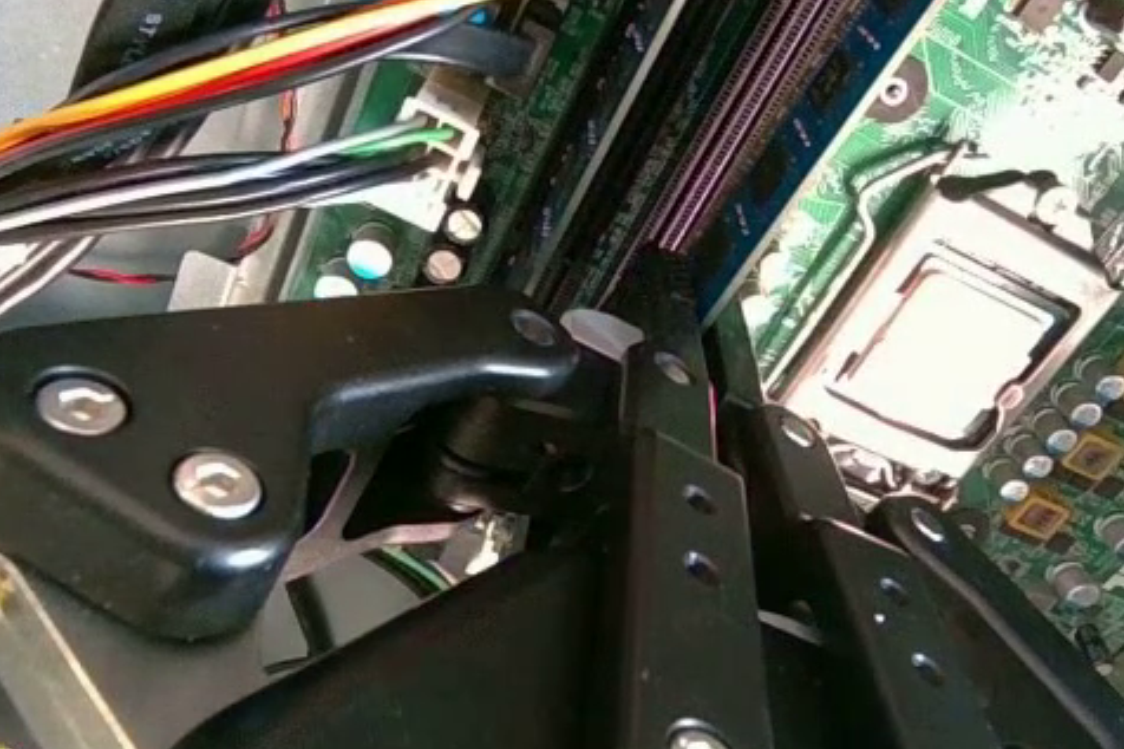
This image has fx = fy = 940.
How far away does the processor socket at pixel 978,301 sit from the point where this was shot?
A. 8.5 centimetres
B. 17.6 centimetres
B. 17.6 centimetres
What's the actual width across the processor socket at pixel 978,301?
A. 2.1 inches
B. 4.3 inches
A. 2.1 inches
